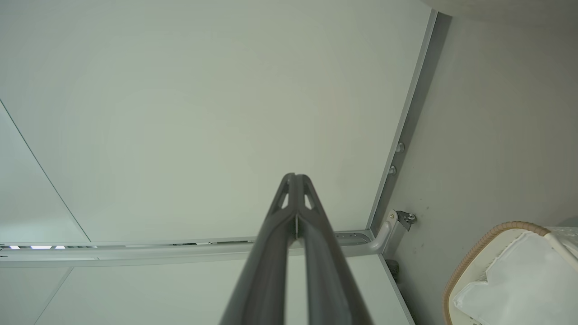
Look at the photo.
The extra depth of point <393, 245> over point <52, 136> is 26.7 cm.
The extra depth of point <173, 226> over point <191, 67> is 28.1 cm.
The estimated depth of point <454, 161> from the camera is 58.0 cm.
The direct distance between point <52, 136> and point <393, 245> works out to 120.0 cm.
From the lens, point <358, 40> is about 56.7 cm away.
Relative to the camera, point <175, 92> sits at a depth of 59.5 cm.
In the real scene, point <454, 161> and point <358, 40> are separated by 40.9 cm, point to point.
